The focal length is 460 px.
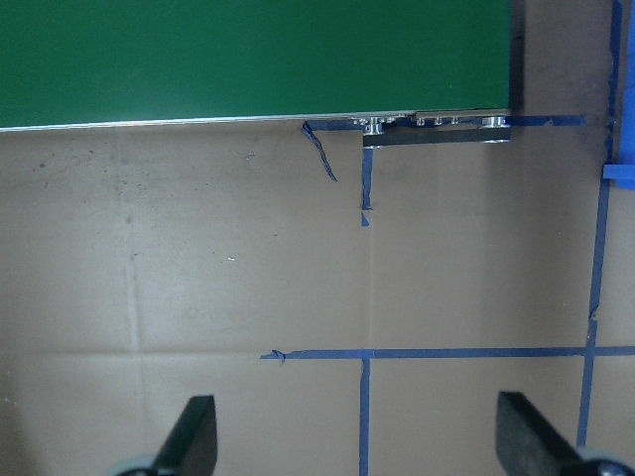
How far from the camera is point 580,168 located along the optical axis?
459mm

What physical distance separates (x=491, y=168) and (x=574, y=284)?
151mm

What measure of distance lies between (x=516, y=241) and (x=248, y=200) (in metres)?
0.277

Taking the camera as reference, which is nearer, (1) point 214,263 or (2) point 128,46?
(2) point 128,46

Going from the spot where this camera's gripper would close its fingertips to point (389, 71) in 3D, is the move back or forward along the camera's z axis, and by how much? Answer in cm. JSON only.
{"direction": "forward", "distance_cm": 22.0}

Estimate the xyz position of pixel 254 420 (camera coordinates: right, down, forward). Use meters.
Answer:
(-0.072, 0.202, 0.509)

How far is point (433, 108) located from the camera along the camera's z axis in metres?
0.381

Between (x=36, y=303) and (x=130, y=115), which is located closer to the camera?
(x=130, y=115)

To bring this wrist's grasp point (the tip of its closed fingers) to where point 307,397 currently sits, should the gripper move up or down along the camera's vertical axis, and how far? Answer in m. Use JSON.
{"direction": "down", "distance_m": 0.116}

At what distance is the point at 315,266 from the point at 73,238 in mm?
252

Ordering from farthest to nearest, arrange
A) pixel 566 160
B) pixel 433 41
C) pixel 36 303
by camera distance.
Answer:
pixel 36 303 > pixel 566 160 > pixel 433 41

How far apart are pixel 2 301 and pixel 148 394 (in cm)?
18.4

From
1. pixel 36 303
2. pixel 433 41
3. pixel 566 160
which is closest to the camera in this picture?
pixel 433 41

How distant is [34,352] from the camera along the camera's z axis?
501 millimetres

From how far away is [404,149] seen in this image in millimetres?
459

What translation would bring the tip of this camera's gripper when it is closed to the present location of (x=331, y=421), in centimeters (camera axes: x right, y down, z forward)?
(0.2, 14.5, 34.8)

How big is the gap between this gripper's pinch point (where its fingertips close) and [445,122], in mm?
295

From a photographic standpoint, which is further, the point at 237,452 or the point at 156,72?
the point at 237,452

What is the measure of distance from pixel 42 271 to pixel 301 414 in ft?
1.036

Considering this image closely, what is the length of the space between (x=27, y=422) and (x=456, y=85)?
1.866ft

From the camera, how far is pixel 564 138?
0.455 meters

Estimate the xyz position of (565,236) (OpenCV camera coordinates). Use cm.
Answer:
(25.0, -0.2, 47.0)

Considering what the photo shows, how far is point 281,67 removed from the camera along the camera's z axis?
0.381 metres

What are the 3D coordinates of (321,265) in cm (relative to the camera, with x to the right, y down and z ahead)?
(0.2, 2.8, 48.0)

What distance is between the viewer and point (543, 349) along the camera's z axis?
490 mm

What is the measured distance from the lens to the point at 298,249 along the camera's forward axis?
18.80 inches

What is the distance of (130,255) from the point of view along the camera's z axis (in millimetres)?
481
